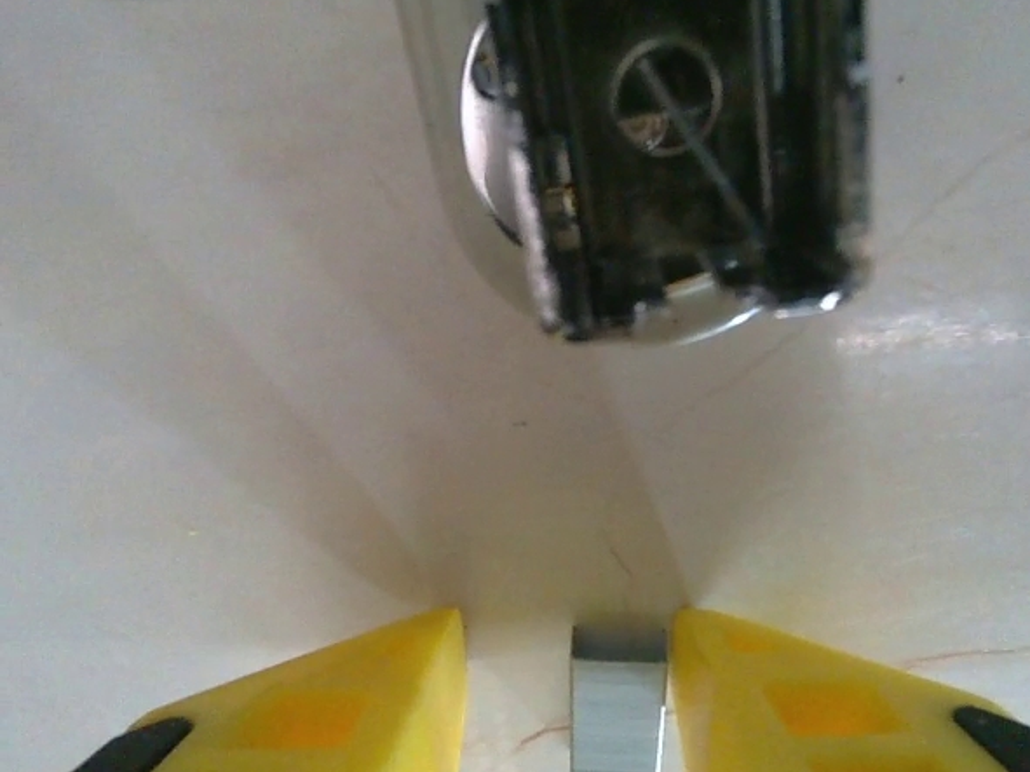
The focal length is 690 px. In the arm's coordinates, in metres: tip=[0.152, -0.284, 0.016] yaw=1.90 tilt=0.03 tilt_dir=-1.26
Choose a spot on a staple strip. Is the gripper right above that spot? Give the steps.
Staple strip: pixel (619, 729)
Going straight down, the gripper lands at: (569, 642)
Error right in the image ≈ 0.007 m
Error up in the image ≈ -0.014 m
Image right, in the arm's axes = (cos(yaw), sin(yaw)) = (cos(1.90), sin(1.90)) = (-0.323, 0.946)
Image up, in the arm's axes = (-sin(yaw), cos(yaw)) = (-0.946, -0.323)
Move = error right · image right + error up · image up = 0.007 · (-0.323, 0.946) + (-0.014) · (-0.946, -0.323) = (0.011, 0.011) m
New position = tip + move = (0.152, -0.284) + (0.011, 0.011) = (0.163, -0.273) m
Length of the move = √(0.011² + 0.011²) = 0.016 m
Lined up (within 0.02 m)? 0.016 < 0.02, so yes
